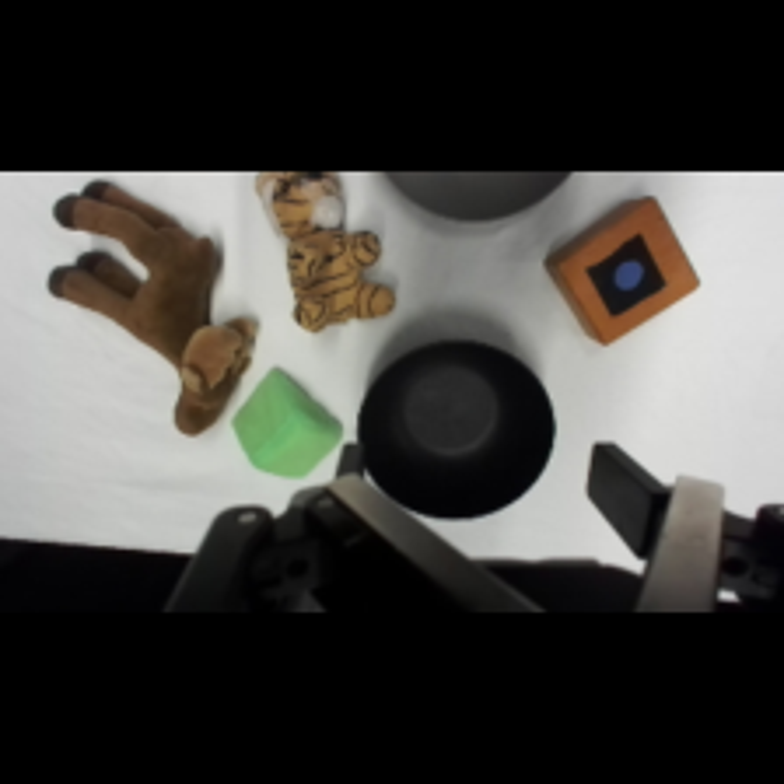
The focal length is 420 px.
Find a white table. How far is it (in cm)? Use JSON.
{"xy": [106, 456], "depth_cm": 47.6}
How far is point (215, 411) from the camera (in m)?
0.42
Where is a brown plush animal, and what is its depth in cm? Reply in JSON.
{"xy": [148, 288], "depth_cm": 36.5}
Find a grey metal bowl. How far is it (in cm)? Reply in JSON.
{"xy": [474, 190], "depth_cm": 36.4}
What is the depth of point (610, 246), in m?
0.35
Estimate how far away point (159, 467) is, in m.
0.48
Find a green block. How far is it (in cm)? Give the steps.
Pixel: (285, 425)
Edge pixels: (249, 396), (316, 463)
Apparent span = √((316 − 249)² + (463 − 396)²) = 95 px
Actual span ≈ 9.7 cm
Depth = focal length × actual span / apparent span = 420 × 9.7 / 95 = 42.9 cm
